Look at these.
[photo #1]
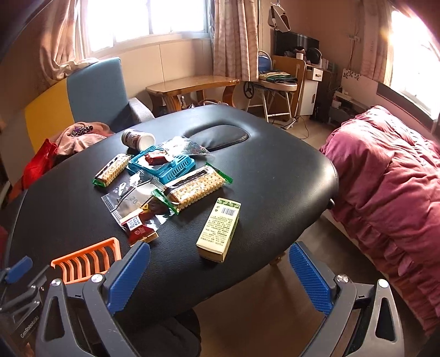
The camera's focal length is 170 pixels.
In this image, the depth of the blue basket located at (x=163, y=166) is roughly 29.2 centimetres.
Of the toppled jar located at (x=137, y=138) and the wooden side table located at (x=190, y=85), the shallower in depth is the toppled jar.
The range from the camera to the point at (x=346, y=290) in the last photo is 5.3 centimetres.
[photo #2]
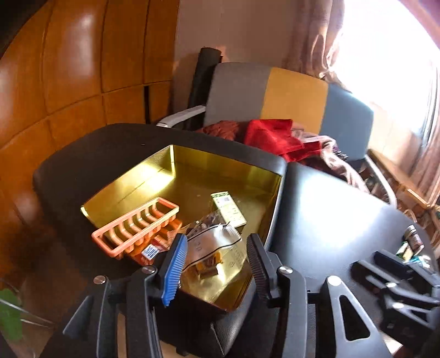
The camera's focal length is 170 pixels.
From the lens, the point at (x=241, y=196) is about 35.0 centimetres away.
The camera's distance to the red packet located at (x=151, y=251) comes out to 20.1 centimetres.
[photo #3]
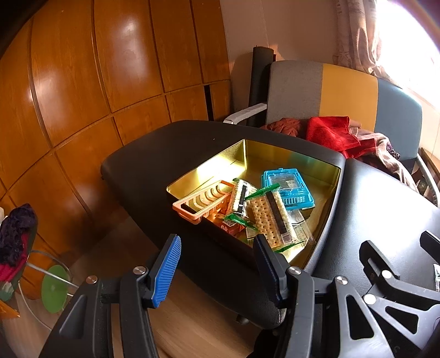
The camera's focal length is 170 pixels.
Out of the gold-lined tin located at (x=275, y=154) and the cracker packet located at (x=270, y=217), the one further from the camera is the gold-lined tin.
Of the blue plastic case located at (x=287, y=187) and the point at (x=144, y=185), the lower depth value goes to the blue plastic case located at (x=287, y=187).
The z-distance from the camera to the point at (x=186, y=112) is 115.5 centimetres.
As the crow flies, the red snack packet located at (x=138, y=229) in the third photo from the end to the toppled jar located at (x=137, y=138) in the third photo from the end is 23.7 centimetres.
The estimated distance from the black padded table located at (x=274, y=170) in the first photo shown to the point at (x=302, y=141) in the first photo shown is 16.7 centimetres.
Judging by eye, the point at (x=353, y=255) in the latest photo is 21.1 centimetres from the camera.
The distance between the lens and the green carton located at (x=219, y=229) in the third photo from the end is 18.8 centimetres.
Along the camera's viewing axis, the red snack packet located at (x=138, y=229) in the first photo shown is 20.0 centimetres out.
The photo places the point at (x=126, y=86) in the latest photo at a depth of 72.3 centimetres.
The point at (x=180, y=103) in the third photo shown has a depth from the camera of 107.8 centimetres.
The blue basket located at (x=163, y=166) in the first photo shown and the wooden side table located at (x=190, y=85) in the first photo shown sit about 83.9 centimetres from each other.
